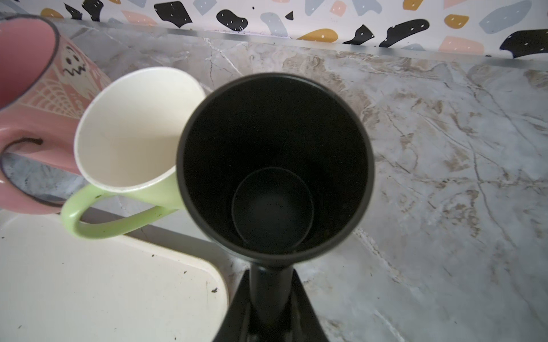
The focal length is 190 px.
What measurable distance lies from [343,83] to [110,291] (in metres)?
0.33

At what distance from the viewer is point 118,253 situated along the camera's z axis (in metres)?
0.19

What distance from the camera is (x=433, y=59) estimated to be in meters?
0.25

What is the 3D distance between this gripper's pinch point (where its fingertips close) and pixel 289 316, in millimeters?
30

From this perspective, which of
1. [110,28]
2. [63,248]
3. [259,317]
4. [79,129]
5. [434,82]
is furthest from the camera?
[110,28]

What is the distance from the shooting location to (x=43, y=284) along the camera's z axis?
0.606 feet

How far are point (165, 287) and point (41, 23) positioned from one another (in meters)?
0.21

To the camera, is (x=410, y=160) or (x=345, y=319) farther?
(x=410, y=160)

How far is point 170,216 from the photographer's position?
0.20m

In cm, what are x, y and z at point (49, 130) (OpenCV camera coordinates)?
(-14.4, -2.4, 12.6)

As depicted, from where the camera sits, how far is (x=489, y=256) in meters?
0.17

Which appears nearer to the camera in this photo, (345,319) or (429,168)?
(345,319)

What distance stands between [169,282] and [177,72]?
0.553 ft

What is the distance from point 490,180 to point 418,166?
6.6 cm

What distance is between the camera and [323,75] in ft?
0.82

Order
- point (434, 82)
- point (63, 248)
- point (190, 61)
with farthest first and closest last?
point (190, 61) > point (434, 82) > point (63, 248)

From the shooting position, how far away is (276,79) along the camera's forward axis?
92mm

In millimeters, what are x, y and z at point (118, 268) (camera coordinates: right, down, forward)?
(-146, 89, 185)

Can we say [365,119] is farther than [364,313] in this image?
Yes

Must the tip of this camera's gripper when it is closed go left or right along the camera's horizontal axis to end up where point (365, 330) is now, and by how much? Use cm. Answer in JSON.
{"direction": "right", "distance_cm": 8.0}

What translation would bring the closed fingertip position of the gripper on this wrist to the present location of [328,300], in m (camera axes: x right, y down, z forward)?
(0.052, 0.056, 0.072)

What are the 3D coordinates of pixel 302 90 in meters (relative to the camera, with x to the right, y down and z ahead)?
(0.016, -0.036, 0.093)

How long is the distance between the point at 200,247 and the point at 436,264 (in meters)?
0.22

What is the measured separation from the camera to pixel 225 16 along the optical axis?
29.9 centimetres

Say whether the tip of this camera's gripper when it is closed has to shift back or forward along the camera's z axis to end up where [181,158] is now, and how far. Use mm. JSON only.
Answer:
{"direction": "back", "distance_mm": 20}

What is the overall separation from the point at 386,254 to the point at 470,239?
0.08 meters

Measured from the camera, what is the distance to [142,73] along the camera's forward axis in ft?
0.42
